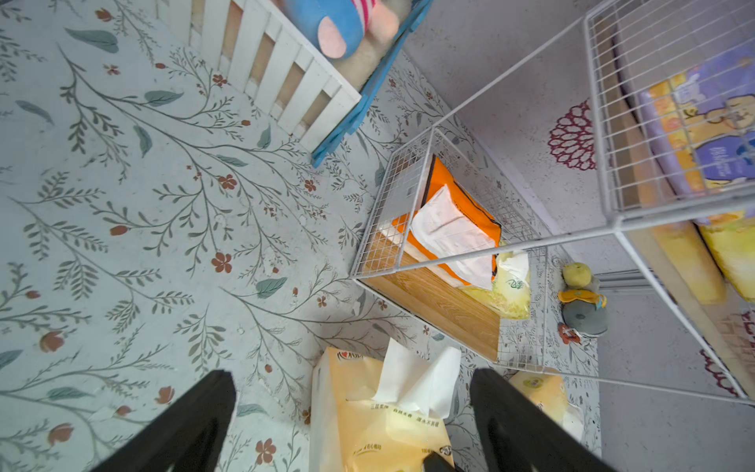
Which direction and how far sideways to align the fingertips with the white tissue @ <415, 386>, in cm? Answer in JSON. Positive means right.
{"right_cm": 4.6}

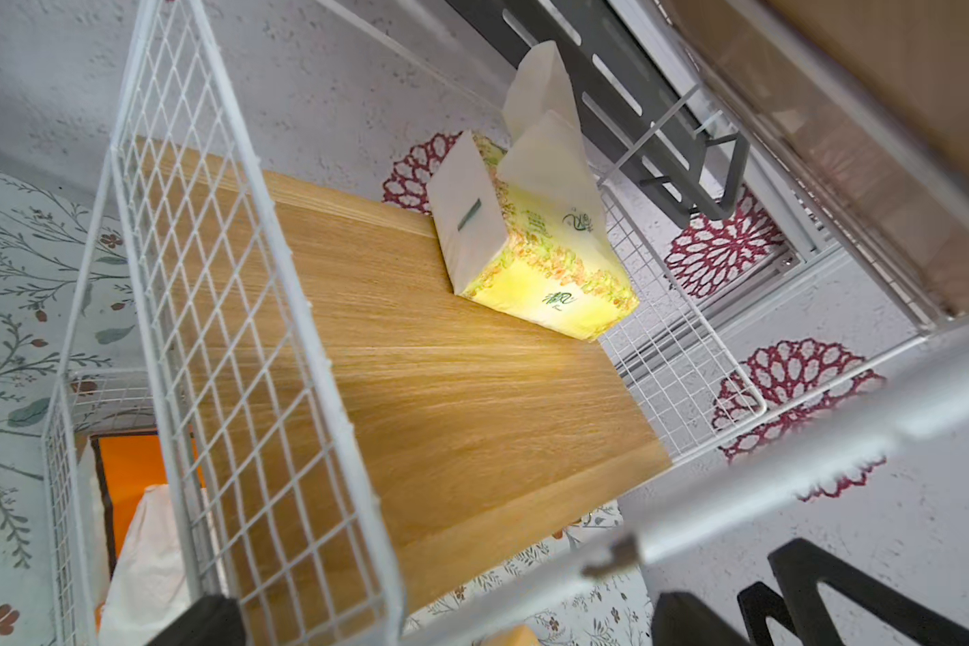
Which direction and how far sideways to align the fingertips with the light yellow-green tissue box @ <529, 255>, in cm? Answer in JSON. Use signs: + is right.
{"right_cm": 3.6}

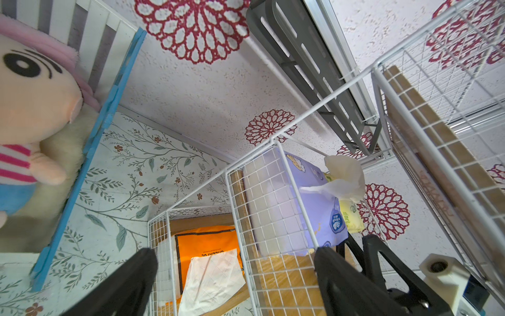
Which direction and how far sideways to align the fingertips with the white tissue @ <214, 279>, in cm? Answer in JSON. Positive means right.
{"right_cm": -4.4}

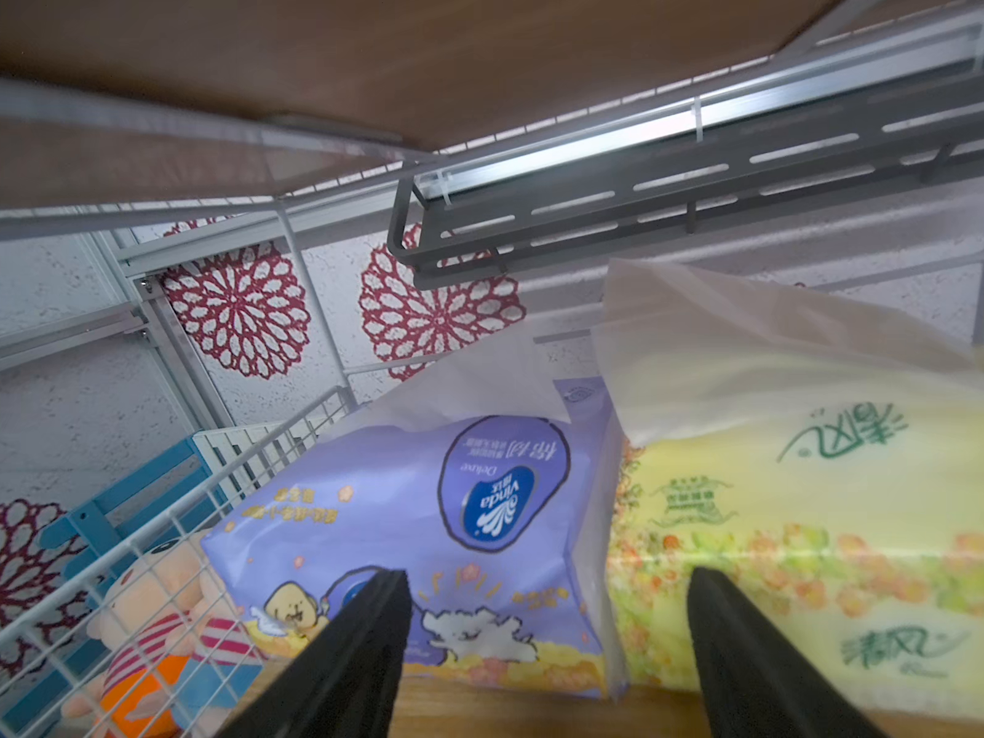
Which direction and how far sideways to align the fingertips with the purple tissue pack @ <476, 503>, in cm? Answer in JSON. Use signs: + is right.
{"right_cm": -2.2}

